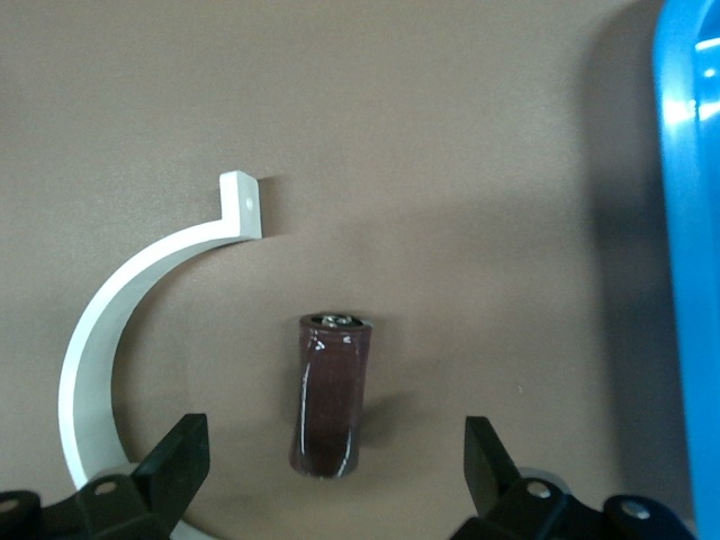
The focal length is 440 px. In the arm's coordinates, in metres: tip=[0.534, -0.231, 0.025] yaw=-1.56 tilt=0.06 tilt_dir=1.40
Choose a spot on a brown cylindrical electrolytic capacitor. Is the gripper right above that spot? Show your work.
Brown cylindrical electrolytic capacitor: at (331, 395)
Spot straight below the gripper: (337, 434)
Error right in the picture ≈ -0.003 m
Error up in the picture ≈ 0.016 m
Picture right, in the arm's axes = (cos(yaw), sin(yaw)) = (cos(-1.56), sin(-1.56)) = (0.011, -1.000)
Picture up, in the arm's axes = (-sin(yaw), cos(yaw)) = (1.000, 0.011)
Move = error right × picture right + error up × picture up = -0.003 × (0.011, -1.000) + 0.016 × (1.000, 0.011) = (0.016, 0.003) m
New position = tip + move = (0.534, -0.231) + (0.016, 0.003) = (0.550, -0.228) m
Distance to move = √(0.016² + 0.003²) = 0.016 m
Lined up (within 0.02 m)? 0.016 < 0.02, so yes
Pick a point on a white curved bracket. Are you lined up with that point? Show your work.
White curved bracket: at (95, 349)
Spot straight below the gripper: (337, 434)
Error right in the picture ≈ -0.103 m
Error up in the picture ≈ 0.032 m
Picture right, in the arm's axes = (cos(yaw), sin(yaw)) = (cos(-1.56), sin(-1.56)) = (0.011, -1.000)
Picture up, in the arm's axes = (-sin(yaw), cos(yaw)) = (1.000, 0.011)
Move = error right × picture right + error up × picture up = -0.103 × (0.011, -1.000) + 0.032 × (1.000, 0.011) = (0.031, 0.103) m
New position = tip + move = (0.534, -0.231) + (0.031, 0.103) = (0.565, -0.128) m
Distance to move = √(0.031² + 0.103²) = 0.108 m
Lined up (within 0.02 m)? 0.108 ≥ 0.02, so no
